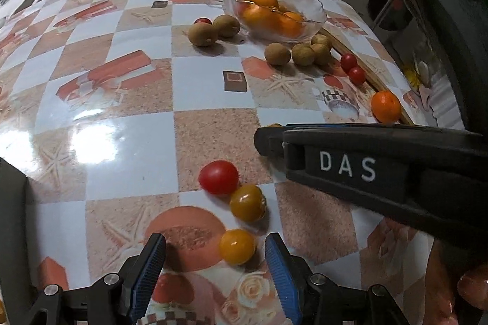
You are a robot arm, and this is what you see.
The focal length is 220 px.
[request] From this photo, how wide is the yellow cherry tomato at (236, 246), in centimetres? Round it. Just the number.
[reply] 2
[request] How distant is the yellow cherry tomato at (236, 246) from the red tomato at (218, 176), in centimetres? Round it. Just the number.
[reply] 4
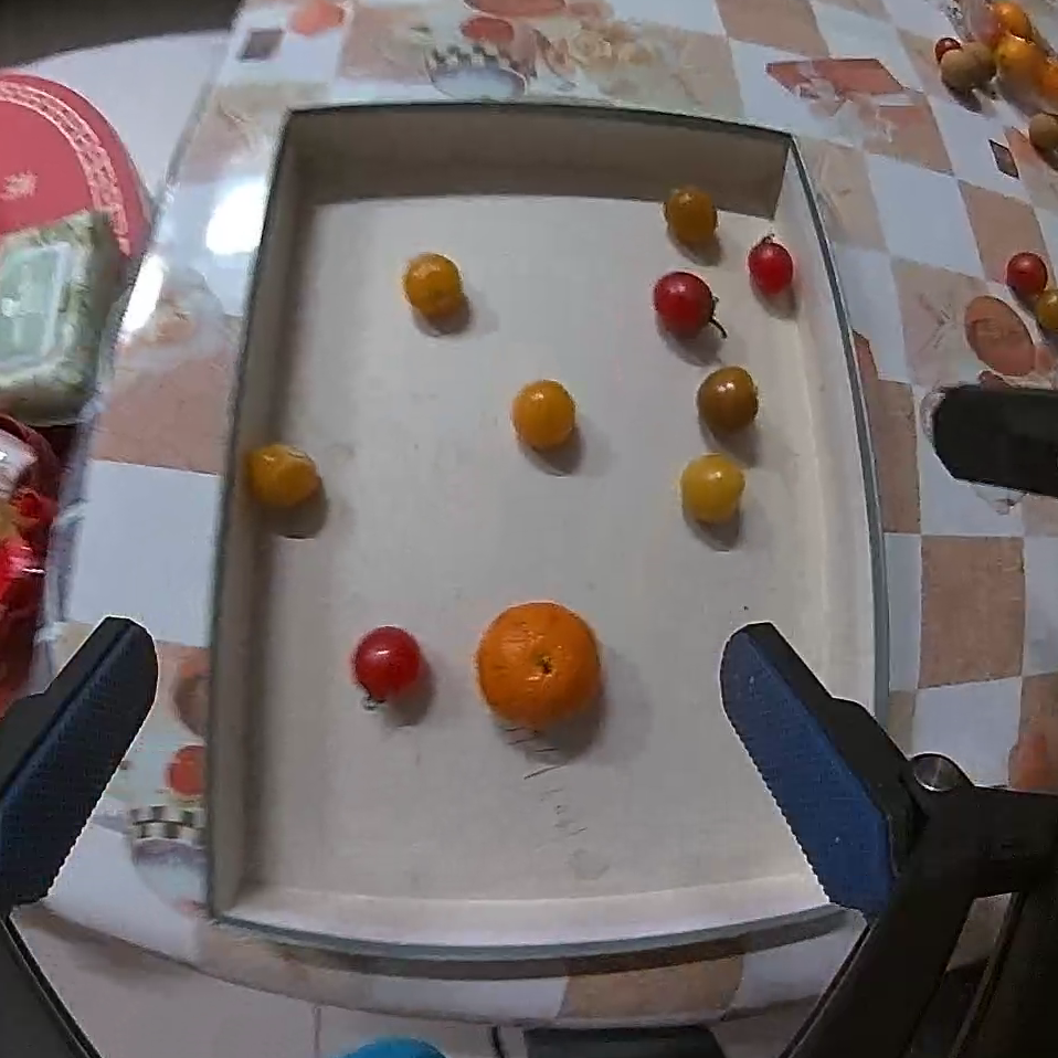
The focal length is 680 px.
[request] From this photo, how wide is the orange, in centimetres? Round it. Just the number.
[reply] 4
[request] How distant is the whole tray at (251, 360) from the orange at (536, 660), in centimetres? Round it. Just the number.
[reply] 13
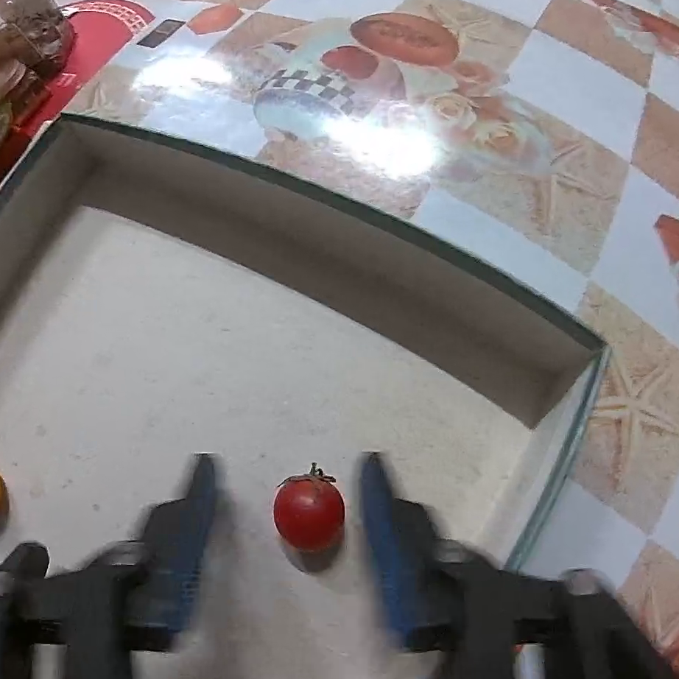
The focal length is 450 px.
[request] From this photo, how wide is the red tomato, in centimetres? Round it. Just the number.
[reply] 2
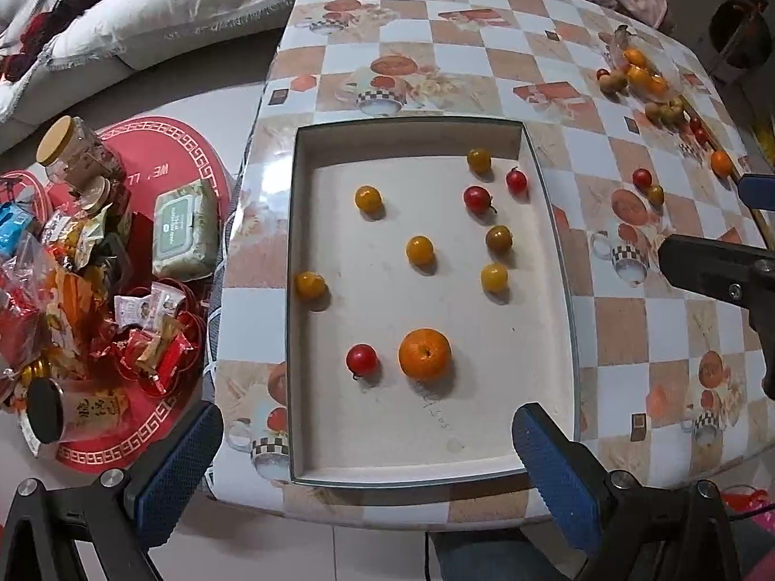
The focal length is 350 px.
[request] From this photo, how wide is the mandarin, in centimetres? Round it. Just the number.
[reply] 4
